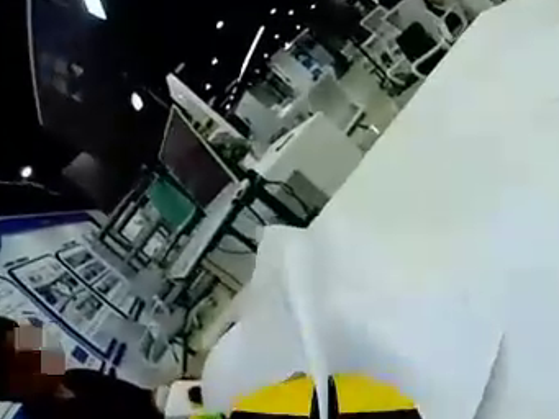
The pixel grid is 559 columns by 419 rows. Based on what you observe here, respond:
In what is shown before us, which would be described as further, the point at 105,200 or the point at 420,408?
the point at 105,200

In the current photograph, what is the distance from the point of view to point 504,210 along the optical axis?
26.5cm

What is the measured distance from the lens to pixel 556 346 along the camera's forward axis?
0.470 feet

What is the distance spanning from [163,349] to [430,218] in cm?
271.6

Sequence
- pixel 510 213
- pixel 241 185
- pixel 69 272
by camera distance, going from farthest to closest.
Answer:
pixel 69 272 → pixel 241 185 → pixel 510 213

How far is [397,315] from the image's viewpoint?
0.969ft

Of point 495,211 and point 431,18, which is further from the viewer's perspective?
point 431,18

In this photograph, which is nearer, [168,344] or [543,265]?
[543,265]

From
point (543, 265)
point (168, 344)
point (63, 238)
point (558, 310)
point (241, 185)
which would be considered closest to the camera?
point (558, 310)

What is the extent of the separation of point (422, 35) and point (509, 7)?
1318mm

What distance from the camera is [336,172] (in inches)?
83.49

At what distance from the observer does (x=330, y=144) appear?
6.847ft

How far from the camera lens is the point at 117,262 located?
176.64 inches

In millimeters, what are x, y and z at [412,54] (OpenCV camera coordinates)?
(817, -1001, 1927)

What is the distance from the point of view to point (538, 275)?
0.622ft

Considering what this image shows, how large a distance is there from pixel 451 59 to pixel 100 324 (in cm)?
318.6

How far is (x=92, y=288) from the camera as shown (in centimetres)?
321.8

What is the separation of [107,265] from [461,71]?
4518 millimetres

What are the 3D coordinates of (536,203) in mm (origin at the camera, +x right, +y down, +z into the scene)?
(215, -7, 233)

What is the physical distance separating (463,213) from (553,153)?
11.4 cm

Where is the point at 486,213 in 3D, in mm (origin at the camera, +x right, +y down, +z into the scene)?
(194, 3, 285)

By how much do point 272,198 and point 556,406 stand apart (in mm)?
868

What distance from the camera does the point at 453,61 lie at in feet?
2.28
